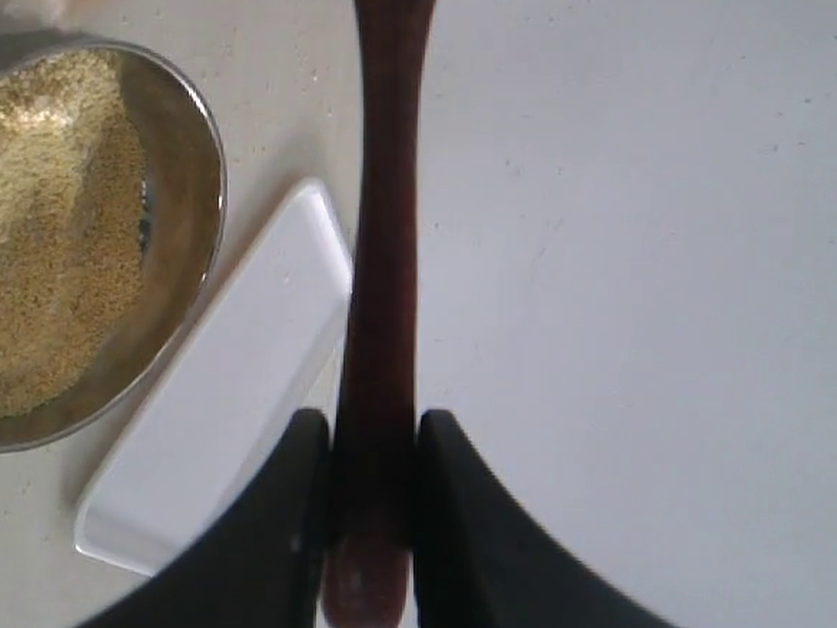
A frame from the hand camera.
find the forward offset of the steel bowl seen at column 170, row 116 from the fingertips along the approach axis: ~15.9cm
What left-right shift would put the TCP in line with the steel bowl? left 7.2cm
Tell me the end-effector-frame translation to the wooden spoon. left 0.1cm / down 0.8cm / back 2.1cm
